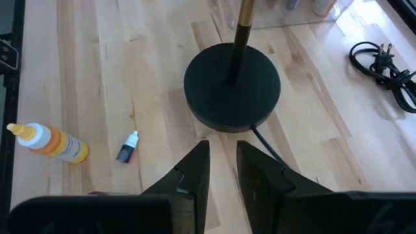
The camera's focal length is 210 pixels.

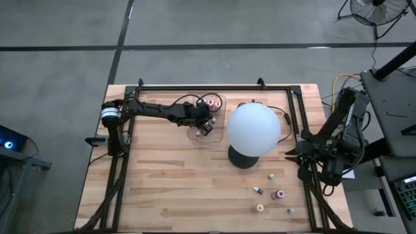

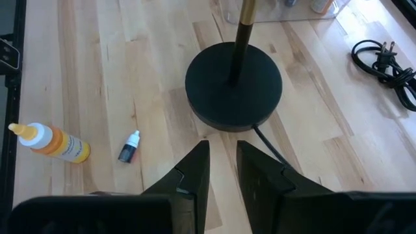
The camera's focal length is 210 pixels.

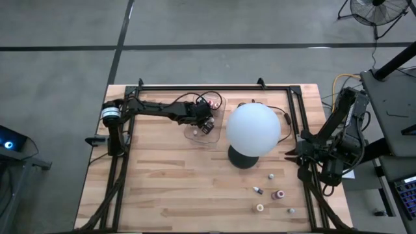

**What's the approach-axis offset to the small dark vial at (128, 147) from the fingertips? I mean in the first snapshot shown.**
172 mm

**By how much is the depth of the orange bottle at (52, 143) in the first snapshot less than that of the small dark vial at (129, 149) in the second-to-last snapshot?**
54 mm

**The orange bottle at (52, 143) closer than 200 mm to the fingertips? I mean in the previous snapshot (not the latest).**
no

